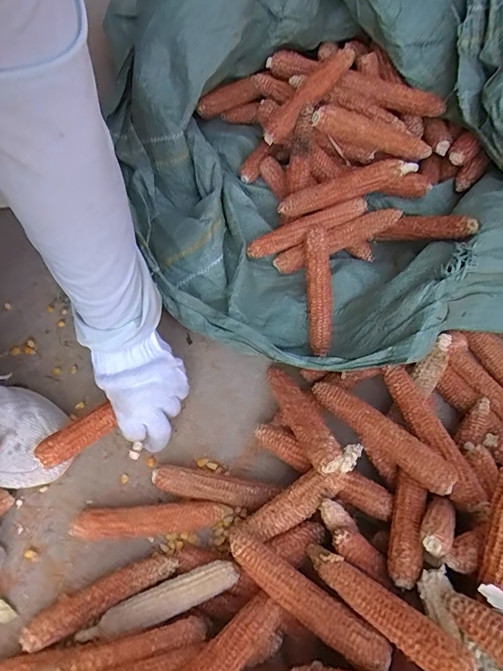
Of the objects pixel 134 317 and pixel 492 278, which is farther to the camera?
pixel 492 278

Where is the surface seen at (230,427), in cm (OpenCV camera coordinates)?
(-2.5, 11.2, 53.2)

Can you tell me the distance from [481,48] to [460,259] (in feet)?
1.026

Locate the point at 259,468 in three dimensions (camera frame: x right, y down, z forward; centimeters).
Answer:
(0.9, 15.6, 51.2)

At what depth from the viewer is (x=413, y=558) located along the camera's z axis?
15.38 inches

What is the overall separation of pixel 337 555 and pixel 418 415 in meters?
0.163

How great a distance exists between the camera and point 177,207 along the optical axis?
0.638 metres

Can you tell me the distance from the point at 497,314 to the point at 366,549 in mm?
317

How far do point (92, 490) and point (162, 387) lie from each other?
15.7 cm

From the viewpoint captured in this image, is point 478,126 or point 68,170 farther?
point 478,126

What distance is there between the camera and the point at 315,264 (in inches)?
21.36

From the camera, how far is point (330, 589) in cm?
39.0

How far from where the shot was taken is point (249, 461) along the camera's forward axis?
0.516 m

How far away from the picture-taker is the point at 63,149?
268mm

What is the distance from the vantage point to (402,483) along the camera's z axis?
44.1 centimetres

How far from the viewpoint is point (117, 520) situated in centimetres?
45.9

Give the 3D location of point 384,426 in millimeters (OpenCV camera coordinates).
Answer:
(137, 94, 453)

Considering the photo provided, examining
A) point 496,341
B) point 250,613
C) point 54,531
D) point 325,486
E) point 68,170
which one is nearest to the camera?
point 68,170

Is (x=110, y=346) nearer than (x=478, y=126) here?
Yes

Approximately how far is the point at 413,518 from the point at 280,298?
29.1cm

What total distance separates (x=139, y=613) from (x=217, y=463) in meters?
0.163

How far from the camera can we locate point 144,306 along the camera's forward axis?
422 millimetres

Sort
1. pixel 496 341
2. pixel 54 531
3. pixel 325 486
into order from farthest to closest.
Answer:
1. pixel 496 341
2. pixel 54 531
3. pixel 325 486
